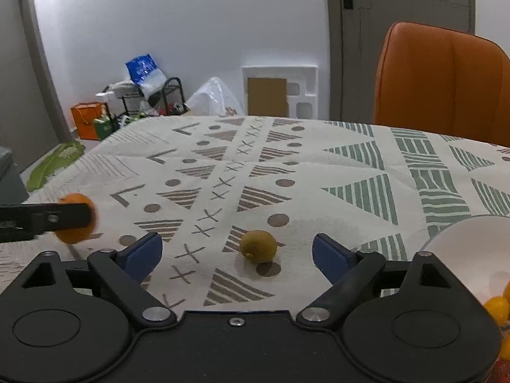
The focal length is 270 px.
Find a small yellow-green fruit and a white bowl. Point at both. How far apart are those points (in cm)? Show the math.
Small yellow-green fruit: at (259, 245), depth ≈ 19.4 cm
White bowl: at (466, 240), depth ≈ 14.2 cm
Difference in the image plane ≈ 15.3 cm
Depth difference = 19.4 - 14.2 = 5.2 cm
Distance = √(difference in the image plane² + depth difference²) = √(15.3² + 5.2²) = 16.2 cm
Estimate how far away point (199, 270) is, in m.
0.197
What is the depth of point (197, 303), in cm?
17.6
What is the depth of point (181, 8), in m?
1.506
